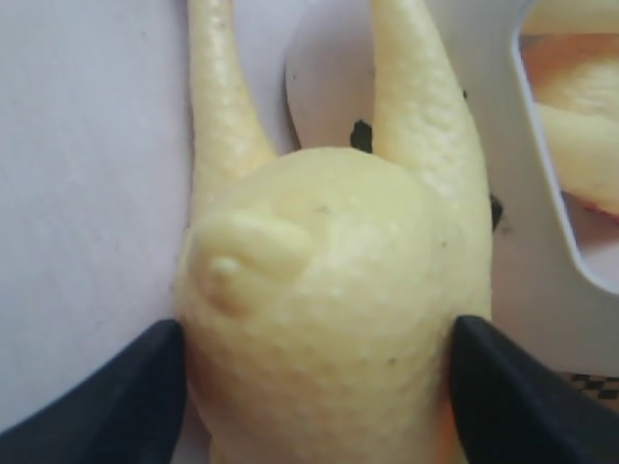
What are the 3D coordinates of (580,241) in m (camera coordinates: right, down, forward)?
(0.155, 0.005, 0.304)

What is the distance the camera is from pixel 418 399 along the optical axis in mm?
105

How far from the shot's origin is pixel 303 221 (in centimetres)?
10.3

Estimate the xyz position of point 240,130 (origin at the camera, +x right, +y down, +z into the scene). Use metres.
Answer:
(-0.020, -0.030, 0.156)

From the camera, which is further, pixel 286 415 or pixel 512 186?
pixel 512 186

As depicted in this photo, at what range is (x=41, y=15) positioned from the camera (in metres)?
0.146

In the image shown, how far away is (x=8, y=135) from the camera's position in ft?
0.444

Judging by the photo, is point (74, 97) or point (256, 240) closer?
point (256, 240)

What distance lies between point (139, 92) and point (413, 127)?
8.6cm

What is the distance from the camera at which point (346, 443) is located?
100 mm

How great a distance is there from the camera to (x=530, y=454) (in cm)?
7.4

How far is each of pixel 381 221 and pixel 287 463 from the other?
5.0 cm

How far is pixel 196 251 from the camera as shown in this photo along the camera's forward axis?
0.334ft

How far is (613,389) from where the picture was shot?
0.663 feet

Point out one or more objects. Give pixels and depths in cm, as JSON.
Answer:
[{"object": "chicken", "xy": [331, 335], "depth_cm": 9.6}]

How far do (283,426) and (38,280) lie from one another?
76 mm

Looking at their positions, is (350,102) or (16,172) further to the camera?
(350,102)

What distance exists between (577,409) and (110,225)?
0.122m
